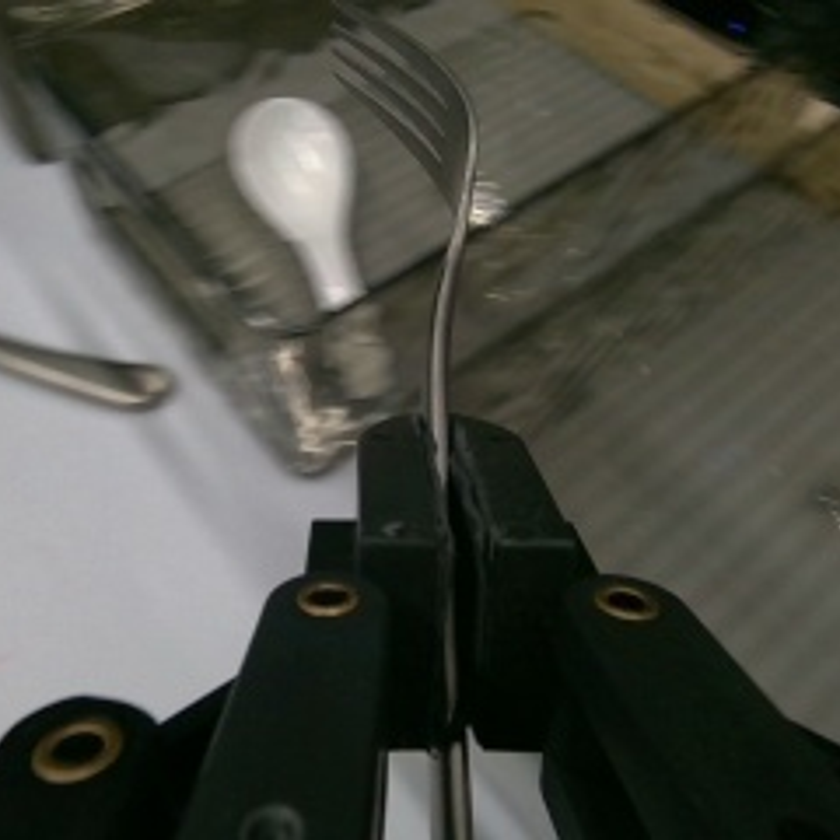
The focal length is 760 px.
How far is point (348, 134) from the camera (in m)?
0.33
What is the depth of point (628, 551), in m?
0.23
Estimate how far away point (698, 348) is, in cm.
27.0
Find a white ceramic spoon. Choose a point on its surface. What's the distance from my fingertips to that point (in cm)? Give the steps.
Where the fingertips would meet: at (416, 464), depth ≈ 11.2 cm
White ceramic spoon: at (302, 173), depth ≈ 29.5 cm
Forward = object depth - fingertip depth = 29.5 - 11.2 = 18.3 cm
Right of the fingertips ≈ -2.9 cm
Down from the fingertips ≈ -10.2 cm
Total distance = √(forward² + right² + down²) = √(18.3² + (-2.9)² + (-10.2)²) = 21.2 cm
